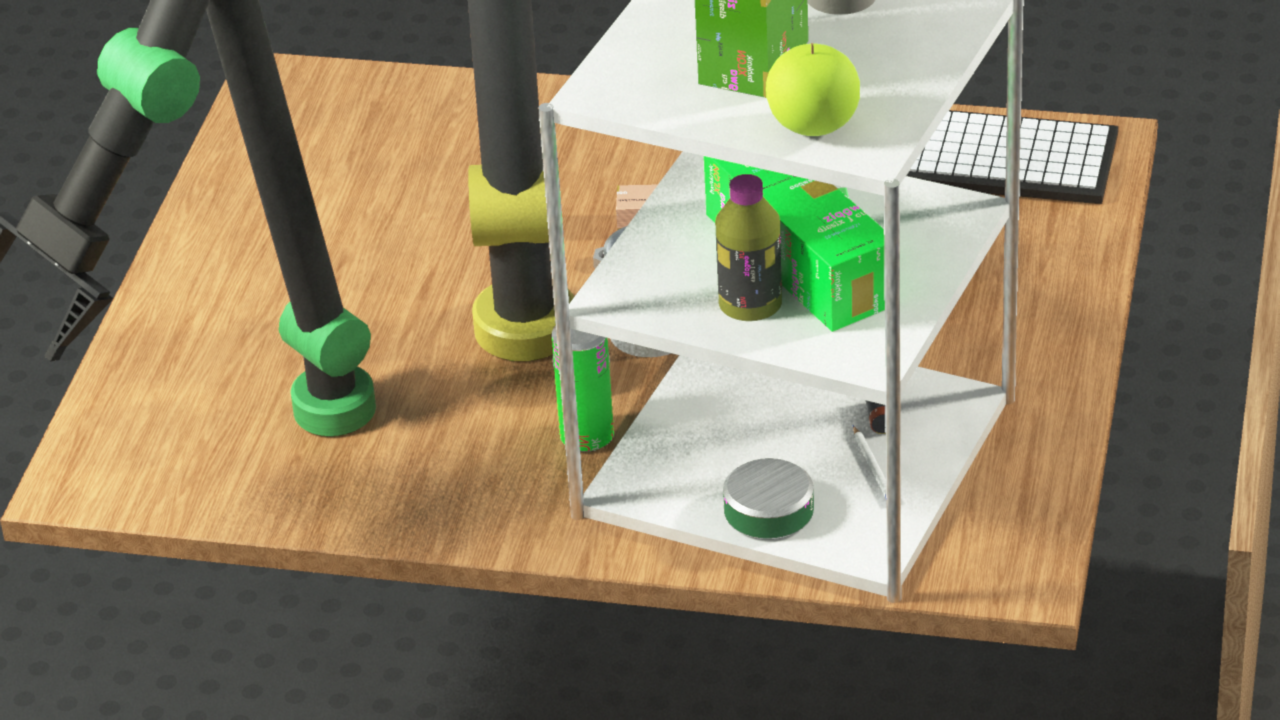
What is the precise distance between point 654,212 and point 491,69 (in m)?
0.217

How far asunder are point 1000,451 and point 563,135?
27.87 inches

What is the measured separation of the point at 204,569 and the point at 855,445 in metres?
1.203

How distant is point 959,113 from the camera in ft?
12.894

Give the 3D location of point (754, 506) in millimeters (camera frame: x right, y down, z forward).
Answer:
(107, 137, 3389)

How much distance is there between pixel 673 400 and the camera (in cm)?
357.3

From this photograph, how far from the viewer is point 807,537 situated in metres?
3.405

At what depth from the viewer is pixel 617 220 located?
379.5cm

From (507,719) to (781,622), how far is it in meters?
0.354

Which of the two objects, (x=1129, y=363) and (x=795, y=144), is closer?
(x=795, y=144)

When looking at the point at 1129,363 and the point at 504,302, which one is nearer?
the point at 504,302

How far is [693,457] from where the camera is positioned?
3503 millimetres

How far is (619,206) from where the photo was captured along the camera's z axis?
3788 mm

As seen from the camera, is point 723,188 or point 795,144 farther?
point 723,188

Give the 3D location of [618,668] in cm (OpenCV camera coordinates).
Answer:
(-2.5, 36.2, 426.6)

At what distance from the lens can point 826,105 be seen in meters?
3.074

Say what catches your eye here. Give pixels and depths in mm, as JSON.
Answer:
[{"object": "can", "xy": [768, 498], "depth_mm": 3397}, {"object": "box", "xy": [815, 242], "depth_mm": 3258}]

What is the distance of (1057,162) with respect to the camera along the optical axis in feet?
12.640
